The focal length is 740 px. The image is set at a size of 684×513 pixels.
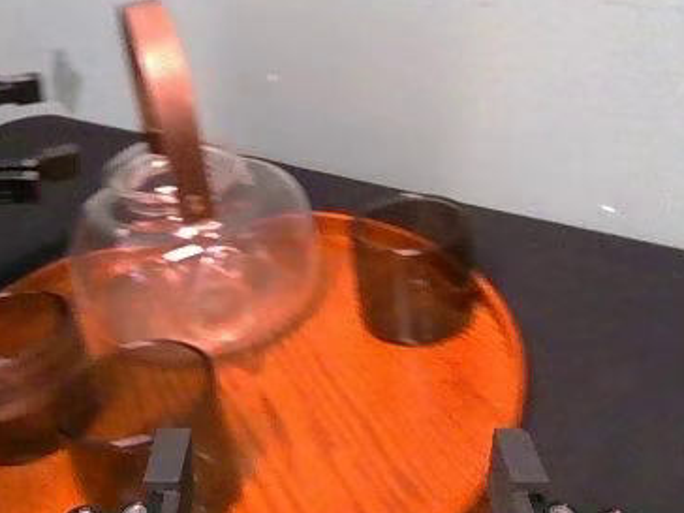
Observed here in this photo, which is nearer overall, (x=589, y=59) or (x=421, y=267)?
(x=421, y=267)

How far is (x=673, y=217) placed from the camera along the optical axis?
0.467 m

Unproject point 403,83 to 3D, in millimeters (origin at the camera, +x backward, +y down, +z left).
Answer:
(-553, -130, -45)

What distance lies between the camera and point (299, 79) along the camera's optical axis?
0.618 meters

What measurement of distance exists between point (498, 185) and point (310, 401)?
0.812 ft

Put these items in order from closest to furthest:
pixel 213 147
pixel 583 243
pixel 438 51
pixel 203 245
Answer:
pixel 203 245, pixel 213 147, pixel 583 243, pixel 438 51

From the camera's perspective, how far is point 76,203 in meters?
0.632

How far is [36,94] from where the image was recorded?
1.492ft

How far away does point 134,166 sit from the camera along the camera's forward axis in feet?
1.348

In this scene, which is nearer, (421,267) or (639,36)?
(421,267)

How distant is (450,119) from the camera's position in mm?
541

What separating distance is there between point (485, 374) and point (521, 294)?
84 mm

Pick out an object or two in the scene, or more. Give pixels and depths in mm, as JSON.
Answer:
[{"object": "tray", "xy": [331, 408], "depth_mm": 360}]

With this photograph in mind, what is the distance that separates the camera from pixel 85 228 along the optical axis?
1.337 ft

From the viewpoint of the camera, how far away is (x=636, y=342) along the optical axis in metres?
0.385

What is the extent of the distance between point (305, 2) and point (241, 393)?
0.337 meters

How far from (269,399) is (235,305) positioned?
0.051 m

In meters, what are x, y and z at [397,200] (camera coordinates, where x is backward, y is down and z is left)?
(-0.418, -0.032, -0.031)
